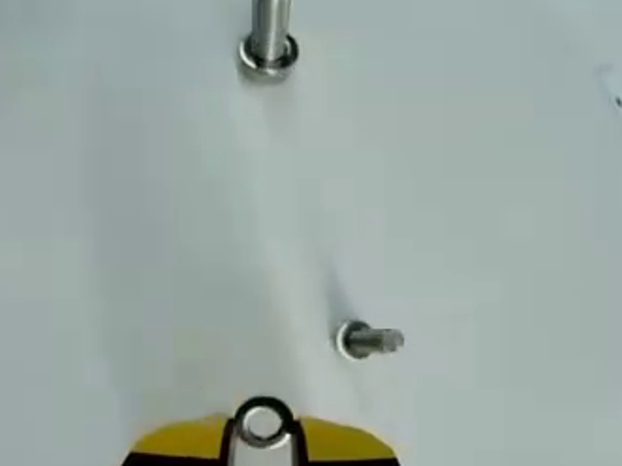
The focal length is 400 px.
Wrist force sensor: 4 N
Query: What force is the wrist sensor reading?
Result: The wrist force sensor reads 4 N.
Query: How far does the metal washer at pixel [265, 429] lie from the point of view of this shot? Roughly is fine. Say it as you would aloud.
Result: One hundred twenty-six millimetres.
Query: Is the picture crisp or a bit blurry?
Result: The picture is a bit blurry, with soft edges and little fine detail.
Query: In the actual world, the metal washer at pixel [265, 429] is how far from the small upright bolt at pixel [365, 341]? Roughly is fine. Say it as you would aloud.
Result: Sixty-eight millimetres.
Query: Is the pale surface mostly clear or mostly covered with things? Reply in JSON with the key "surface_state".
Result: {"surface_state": "mostly clear"}
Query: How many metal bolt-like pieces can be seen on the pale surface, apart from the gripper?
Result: There are two metal bolt-like pieces on the surface.
